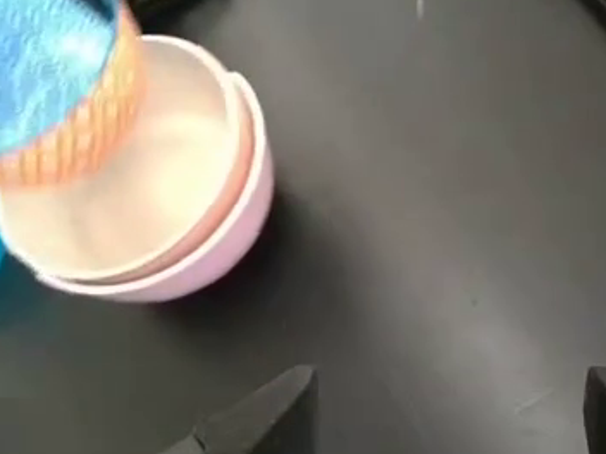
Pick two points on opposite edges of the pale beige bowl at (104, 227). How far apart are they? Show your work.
True size ≈ 17.2 cm
Edges: (41, 272), (231, 82)
Size in pixels = √((231 − 41)² + (272 − 82)²) = 269 px
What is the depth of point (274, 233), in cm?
44.9
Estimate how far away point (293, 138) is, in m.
0.476
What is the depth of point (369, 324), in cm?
41.2
